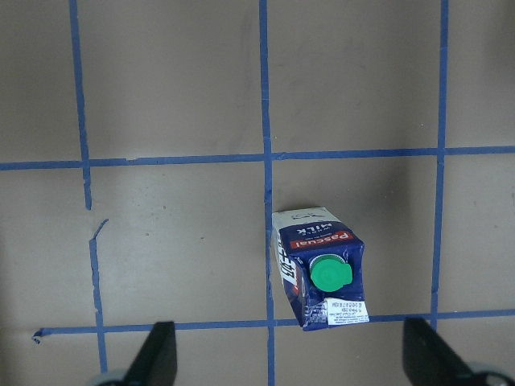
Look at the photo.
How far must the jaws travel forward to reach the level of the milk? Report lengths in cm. 16.6
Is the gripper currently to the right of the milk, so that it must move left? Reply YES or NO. NO.
